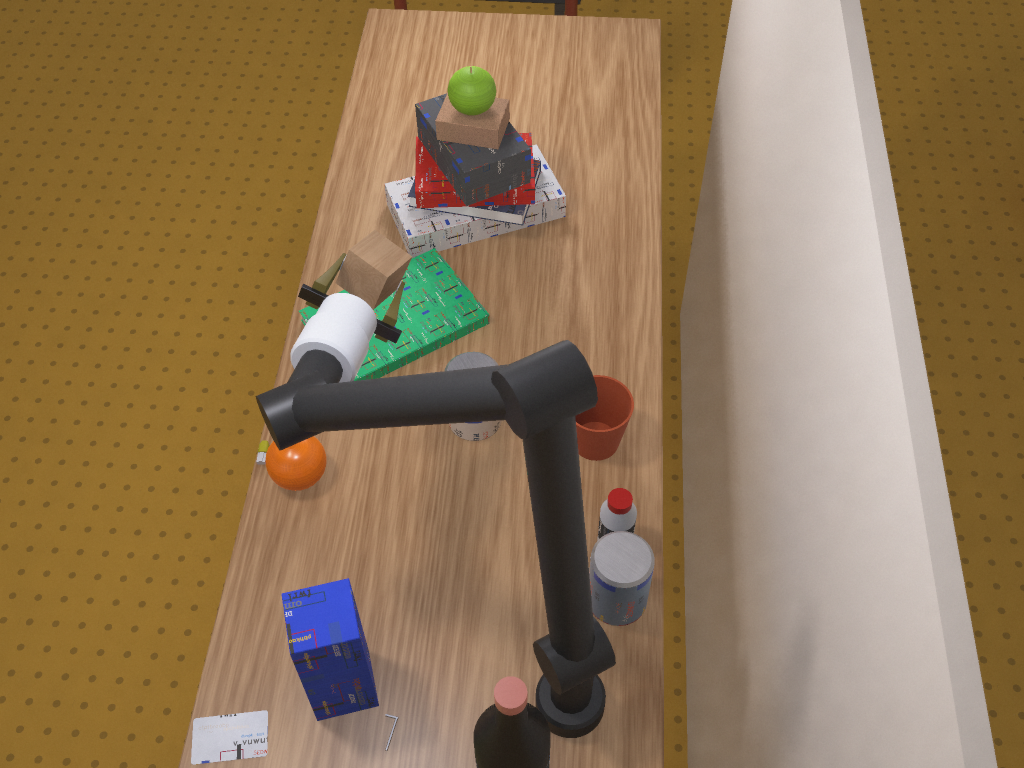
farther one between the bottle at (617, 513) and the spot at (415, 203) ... the spot at (415, 203)
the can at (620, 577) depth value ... 1.30 metres
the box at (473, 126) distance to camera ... 1.62 metres
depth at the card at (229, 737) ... 1.30 metres
